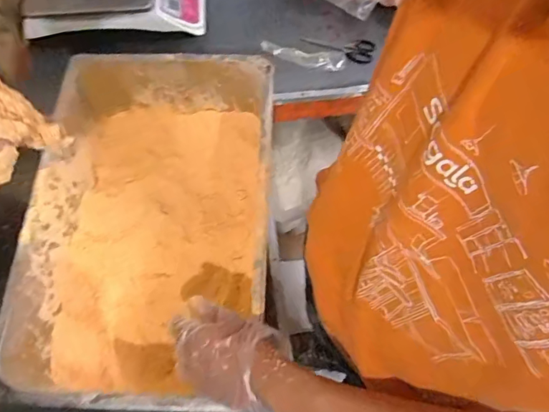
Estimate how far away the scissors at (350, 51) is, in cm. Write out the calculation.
Opposite edges: (302, 41), (374, 43)
Real size across the view: about 14.6 cm
Size in pixels = sqrt((374 - 302)^2 + (43 - 41)^2) = 72 px
Focal length: about 480 px
Distance from the camera = focal length * real size / size in pixels = 480 * 14.6 / 72 = 97.3 cm
